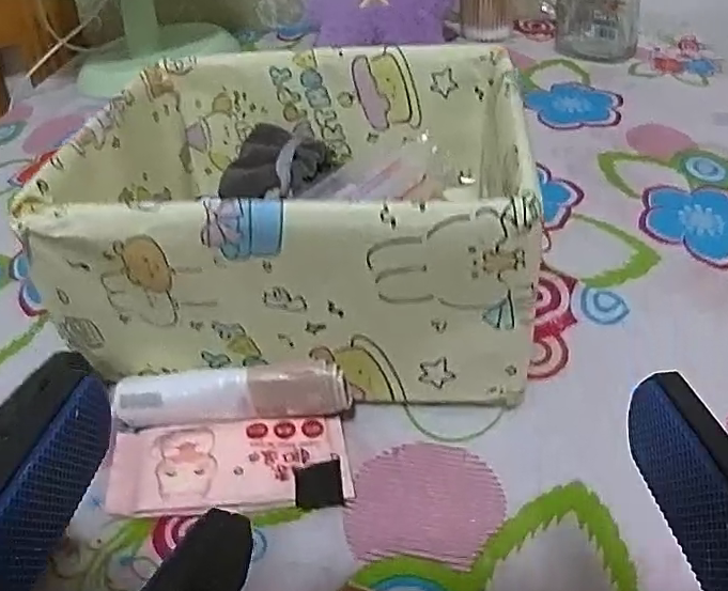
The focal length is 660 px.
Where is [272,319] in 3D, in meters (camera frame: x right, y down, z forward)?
(-0.033, 0.009, 0.238)

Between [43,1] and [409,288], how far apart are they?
2.177 ft

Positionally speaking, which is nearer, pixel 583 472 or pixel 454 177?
pixel 583 472

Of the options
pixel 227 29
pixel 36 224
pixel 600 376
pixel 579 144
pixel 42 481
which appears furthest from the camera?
pixel 227 29

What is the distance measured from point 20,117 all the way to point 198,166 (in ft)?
1.04

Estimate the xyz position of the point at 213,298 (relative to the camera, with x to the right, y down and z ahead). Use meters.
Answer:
(-0.054, 0.002, 0.233)

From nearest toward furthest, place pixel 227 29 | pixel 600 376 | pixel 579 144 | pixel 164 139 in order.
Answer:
pixel 600 376 < pixel 164 139 < pixel 579 144 < pixel 227 29

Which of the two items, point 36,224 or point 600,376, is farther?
point 600,376

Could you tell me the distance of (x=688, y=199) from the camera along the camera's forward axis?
0.36 meters

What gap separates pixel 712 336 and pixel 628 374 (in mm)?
51

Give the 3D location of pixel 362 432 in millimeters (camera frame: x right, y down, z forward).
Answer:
(0, 55, 261)

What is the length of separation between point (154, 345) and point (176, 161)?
136mm

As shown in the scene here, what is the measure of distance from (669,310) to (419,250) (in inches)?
6.10

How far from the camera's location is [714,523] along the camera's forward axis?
0.08m

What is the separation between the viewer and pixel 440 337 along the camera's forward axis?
236 mm

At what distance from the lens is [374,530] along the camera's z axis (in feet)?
0.74

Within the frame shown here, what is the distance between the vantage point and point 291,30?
0.67 meters

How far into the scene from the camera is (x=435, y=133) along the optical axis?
33.7 centimetres

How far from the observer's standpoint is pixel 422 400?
0.26 meters

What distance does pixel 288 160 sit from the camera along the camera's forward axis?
30.3cm

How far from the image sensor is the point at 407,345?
24.0cm

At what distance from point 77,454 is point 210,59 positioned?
0.28m
